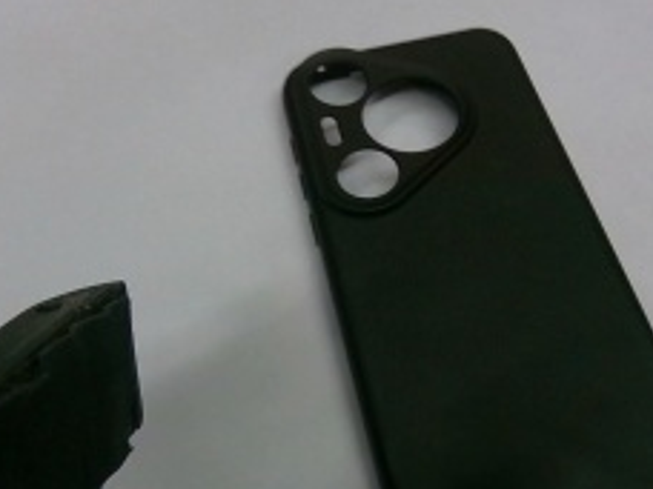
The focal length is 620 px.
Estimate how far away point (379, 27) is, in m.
0.219
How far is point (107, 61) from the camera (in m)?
0.214
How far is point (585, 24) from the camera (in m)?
0.219
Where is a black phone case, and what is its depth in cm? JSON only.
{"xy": [551, 476], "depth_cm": 14.2}
